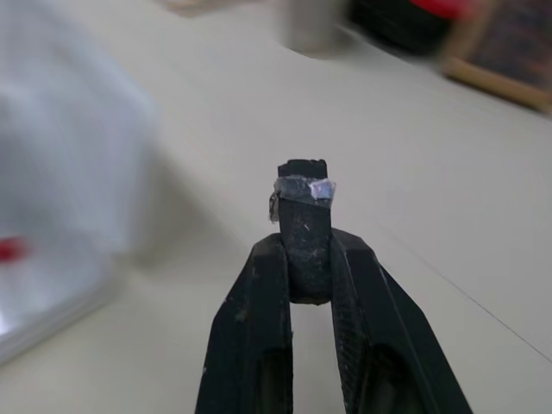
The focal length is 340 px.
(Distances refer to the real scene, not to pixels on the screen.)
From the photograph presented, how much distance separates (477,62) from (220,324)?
510 mm

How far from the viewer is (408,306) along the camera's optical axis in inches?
2.62

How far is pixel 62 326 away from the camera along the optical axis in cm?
19.2

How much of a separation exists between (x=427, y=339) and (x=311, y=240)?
35 millimetres

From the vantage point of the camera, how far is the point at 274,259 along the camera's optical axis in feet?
0.250

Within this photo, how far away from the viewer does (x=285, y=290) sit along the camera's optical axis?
0.226ft

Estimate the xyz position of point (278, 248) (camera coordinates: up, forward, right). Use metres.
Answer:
(-0.010, 0.080, 0.002)

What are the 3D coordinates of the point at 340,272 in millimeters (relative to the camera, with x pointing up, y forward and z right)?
(-15, 77, 16)

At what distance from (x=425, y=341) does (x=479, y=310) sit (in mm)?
233

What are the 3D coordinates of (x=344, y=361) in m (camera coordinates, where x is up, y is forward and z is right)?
(-0.032, 0.071, 0.015)

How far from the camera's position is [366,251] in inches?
3.04

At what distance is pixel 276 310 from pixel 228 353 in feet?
0.037

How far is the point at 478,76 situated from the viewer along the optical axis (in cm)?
44.3

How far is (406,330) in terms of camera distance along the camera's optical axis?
0.062 metres

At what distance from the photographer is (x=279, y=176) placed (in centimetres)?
9.9

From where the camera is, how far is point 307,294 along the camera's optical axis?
8.3 centimetres
